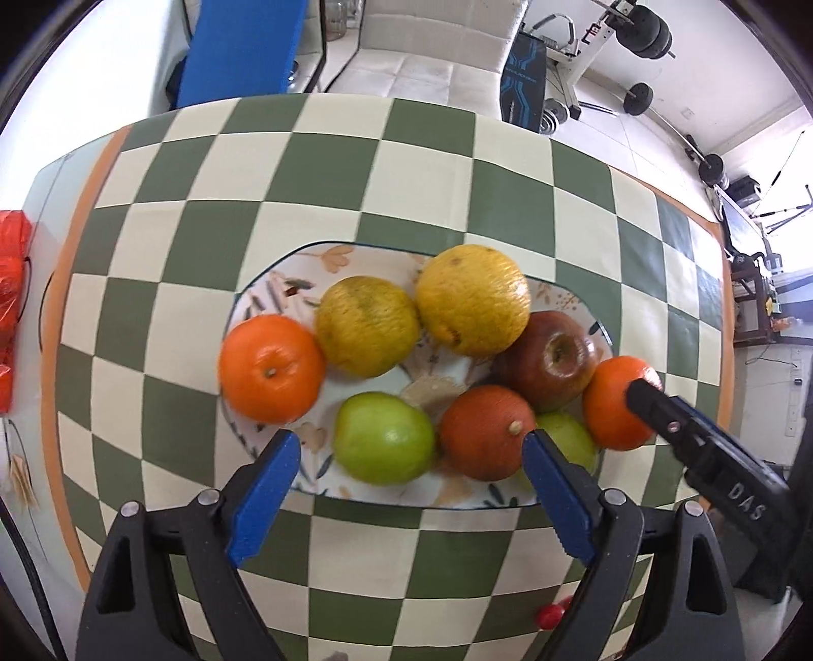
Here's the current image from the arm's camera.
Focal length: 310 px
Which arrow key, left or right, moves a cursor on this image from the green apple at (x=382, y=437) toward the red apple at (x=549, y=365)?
right

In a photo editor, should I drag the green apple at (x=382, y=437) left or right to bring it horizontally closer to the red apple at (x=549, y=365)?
right

